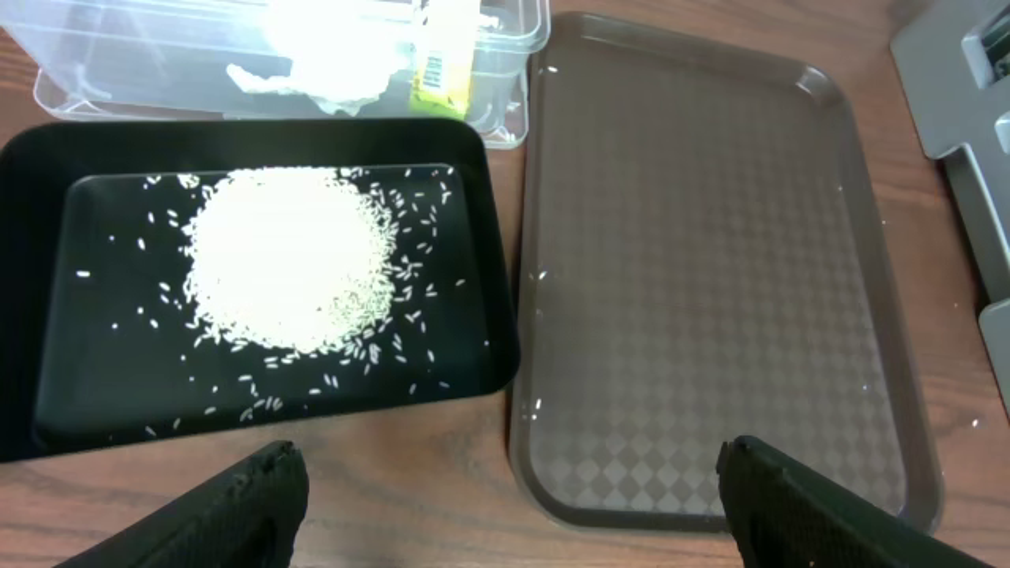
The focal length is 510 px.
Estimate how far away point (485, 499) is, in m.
0.30
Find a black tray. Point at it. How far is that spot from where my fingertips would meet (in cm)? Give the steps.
Where the fingertips would meet: at (503, 466), depth ≈ 9.5 cm
Black tray: at (100, 392), depth ≈ 27.8 cm
Ahead = object depth − fingertip depth = 27.8 − 9.5 = 18.3 cm
Right of the fingertips ≈ -22.3 cm
Down from the fingertips ≈ 2.5 cm
Straight-line distance = √(ahead² + right² + down²) = √(18.3² + (-22.3)² + 2.5²) = 29.0 cm
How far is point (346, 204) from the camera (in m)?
0.35
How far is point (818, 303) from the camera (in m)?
0.40
